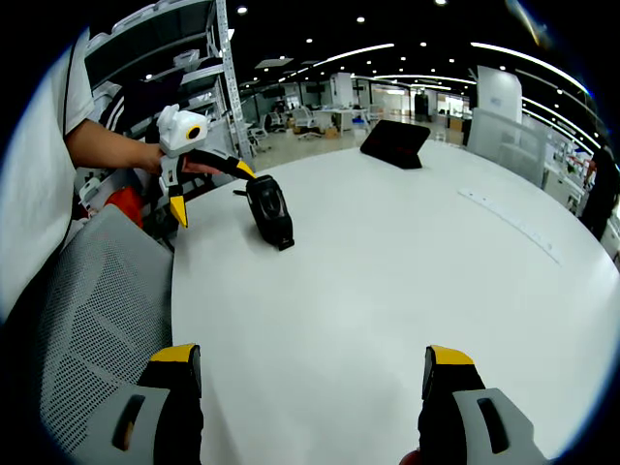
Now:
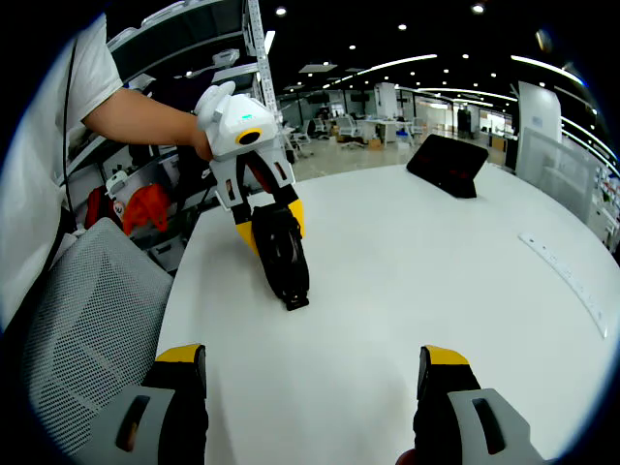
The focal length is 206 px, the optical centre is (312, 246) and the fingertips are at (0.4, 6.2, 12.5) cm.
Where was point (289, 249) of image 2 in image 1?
[277, 204]
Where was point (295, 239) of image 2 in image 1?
[281, 198]
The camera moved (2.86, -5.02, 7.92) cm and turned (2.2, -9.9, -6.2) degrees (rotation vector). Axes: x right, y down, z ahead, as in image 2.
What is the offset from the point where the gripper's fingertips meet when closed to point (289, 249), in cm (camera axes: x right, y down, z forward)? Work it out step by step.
In image 1: (277, 204)
Lens distortion: small
Corrected for the turn = (277, 204) rotated by (-2.2, 9.9, 6.2) degrees = (317, 211)
Parallax in y = 211 - 249 = -38 px
Pixels from centre = 211 - 246 = -35 px
Depth = (focal length * move down - pixels from centre * move ahead) / parallax = (206 * (-5.02) - (-35) * 7.92) / (-38) = (-1034.12 - (-277.2)) / (-38) = -756.92 / (-38) = 19.9 cm
Right of the camera = (x - centre x) * depth / focal length = (289 - 312) * 19.9 / 206 = -2.2 cm
Down from the camera = (y - centre y) * depth / focal length = (249 - 246) * 19.9 / 206 = 0.3 cm
Offset = (right, down, depth) - fingertips = (-2.2, 0.3, 19.9) - (0.4, 6.2, 12.5) = (-2.6, -5.9, 7.4) cm
Would closing now pinch that exact spot? no
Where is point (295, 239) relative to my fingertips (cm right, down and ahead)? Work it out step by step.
In image 1: (281, 198)
Lens distortion: too large to triangulate
Depth by eye ≈ 19.8 cm
Right of the camera = (x - centre x) * depth / focal length = (295 - 312) * 19.8 / 206 = -1.6 cm
Down from the camera = (y - centre y) * depth / focal length = (239 - 246) * 19.8 / 206 = -0.7 cm
Offset = (right, down, depth) - fingertips = (-1.6, -0.7, 19.8) - (0.4, 6.2, 12.5) = (-2.0, -6.9, 7.3) cm
Would closing now pinch that exact spot? no
